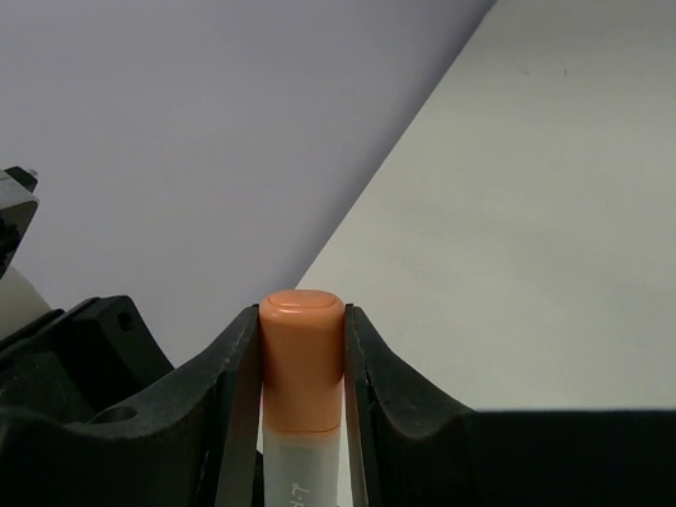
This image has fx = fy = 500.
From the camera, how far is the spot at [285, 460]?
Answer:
About 0.149 metres
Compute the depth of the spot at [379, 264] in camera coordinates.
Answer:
About 0.532 metres
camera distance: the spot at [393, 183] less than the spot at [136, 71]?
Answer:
No
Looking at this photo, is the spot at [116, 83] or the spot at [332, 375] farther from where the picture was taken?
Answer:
The spot at [116, 83]
